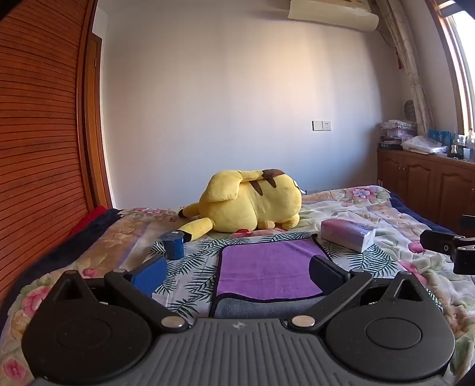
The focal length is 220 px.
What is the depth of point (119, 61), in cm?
144.4
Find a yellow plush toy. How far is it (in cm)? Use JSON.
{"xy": [252, 202], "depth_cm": 78.1}
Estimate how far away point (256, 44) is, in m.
1.47
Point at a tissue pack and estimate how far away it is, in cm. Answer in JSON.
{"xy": [347, 233], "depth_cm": 55.4}
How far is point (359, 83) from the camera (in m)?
1.55
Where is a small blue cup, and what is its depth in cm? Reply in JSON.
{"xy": [174, 243], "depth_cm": 56.2}
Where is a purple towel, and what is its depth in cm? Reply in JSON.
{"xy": [264, 269], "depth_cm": 50.4}
